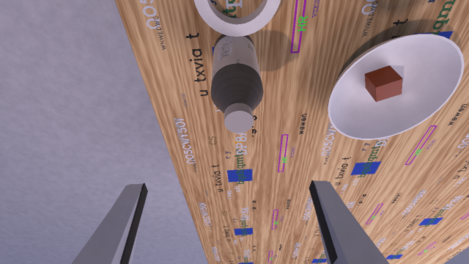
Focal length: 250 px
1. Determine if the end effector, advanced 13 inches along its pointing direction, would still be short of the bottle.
no
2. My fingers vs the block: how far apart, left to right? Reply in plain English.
From here, 9.1 inches right.
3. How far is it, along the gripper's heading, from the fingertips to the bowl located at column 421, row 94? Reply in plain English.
Roughly 10.8 inches.
